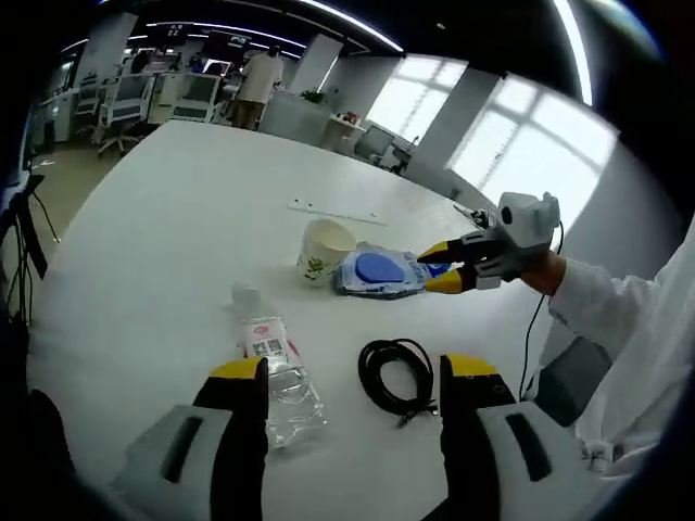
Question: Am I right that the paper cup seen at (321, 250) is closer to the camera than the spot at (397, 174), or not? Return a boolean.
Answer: True

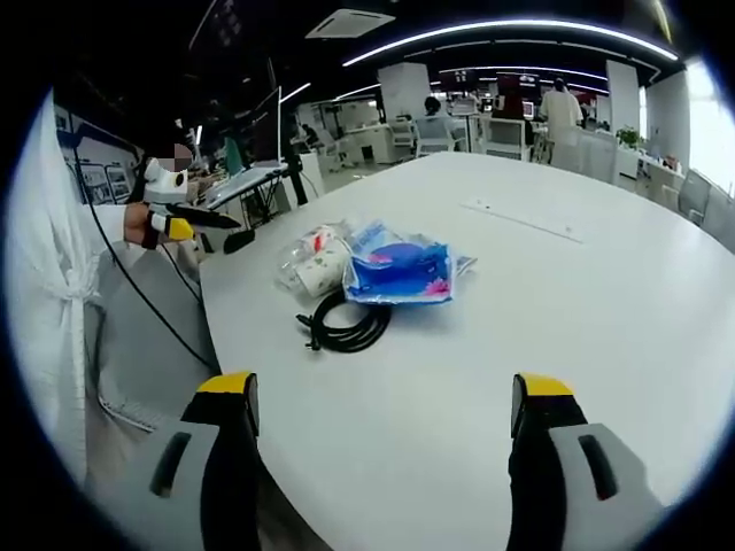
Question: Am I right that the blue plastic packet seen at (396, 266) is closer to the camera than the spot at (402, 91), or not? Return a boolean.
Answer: True

